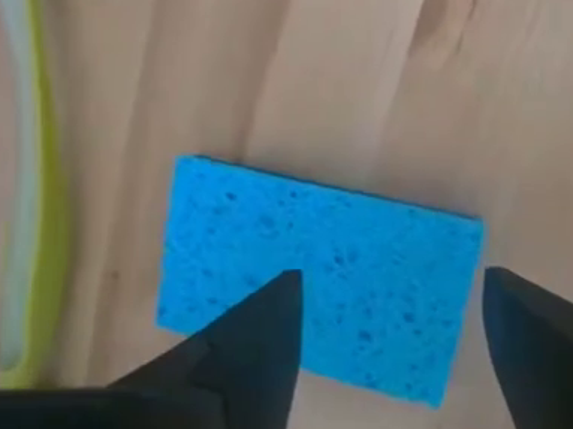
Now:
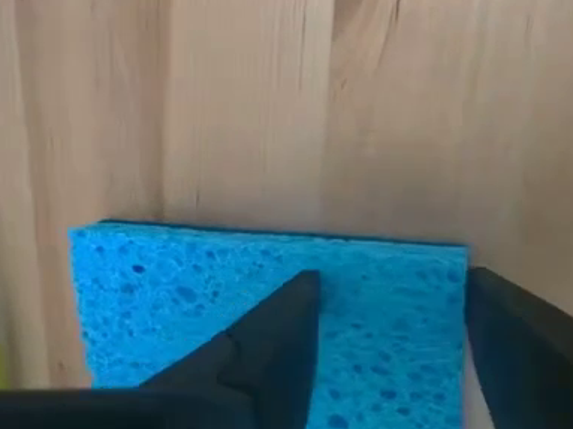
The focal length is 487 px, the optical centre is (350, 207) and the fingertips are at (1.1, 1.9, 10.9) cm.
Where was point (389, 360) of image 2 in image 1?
[416, 291]
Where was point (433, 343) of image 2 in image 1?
[450, 283]
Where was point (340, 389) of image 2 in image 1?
[373, 309]
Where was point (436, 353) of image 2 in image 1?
[450, 291]
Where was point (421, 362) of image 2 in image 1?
[438, 296]
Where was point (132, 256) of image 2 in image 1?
[228, 185]
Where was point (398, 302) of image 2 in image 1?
[430, 250]
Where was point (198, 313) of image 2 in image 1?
[273, 237]
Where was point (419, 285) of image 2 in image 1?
[448, 240]
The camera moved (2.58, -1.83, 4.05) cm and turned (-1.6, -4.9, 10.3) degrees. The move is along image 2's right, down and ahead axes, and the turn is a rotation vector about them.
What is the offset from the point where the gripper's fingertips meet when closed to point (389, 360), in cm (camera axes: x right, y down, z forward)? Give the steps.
In image 1: (416, 291)
Lens distortion: small
With the camera's turn undone = (416, 291) rotated by (1.6, 4.9, -10.3) degrees = (471, 261)
Shift in y = 261 - 360 = -99 px
Pixels from centre = 261 - 207 = 54 px
Depth = (focal length × move down - pixels from centre × move ahead) / shift = (487 × (-1.83) - 54 × 4.05) / (-99) = (-891.21 - 218.7) / (-99) = -1109.91 / (-99) = 11.2 cm
Right of the camera = (x - centre x) × depth / focal length = (389 - 350) × 11.2 / 487 = 0.9 cm
Down from the camera = (y - centre y) × depth / focal length = (360 - 207) × 11.2 / 487 = 3.5 cm
Offset = (right, down, depth) - fingertips = (0.9, 3.5, 11.2) - (1.1, 1.9, 10.9) = (-0.2, 1.6, 0.3) cm
Between the fingers? maybe
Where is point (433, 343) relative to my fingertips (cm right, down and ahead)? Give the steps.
In image 1: (450, 283)
Lens distortion: small
With the camera's turn undone = (450, 283) rotated by (1.6, 4.9, -10.3) degrees = (505, 248)
Shift in y = 248 - 343 = -95 px
Pixels from centre = 248 - 207 = 41 px
Depth = (focal length × move down - pixels from centre × move ahead) / shift = (487 × (-1.83) - 41 × 4.05) / (-95) = (-891.21 - 166.05) / (-95) = -1057.26 / (-95) = 11.1 cm
Right of the camera = (x - centre x) × depth / focal length = (433 - 350) × 11.1 / 487 = 1.9 cm
Down from the camera = (y - centre y) × depth / focal length = (343 - 207) × 11.1 / 487 = 3.1 cm
Offset = (right, down, depth) - fingertips = (1.9, 3.1, 11.1) - (1.1, 1.9, 10.9) = (0.8, 1.2, 0.2) cm
Between the fingers? maybe
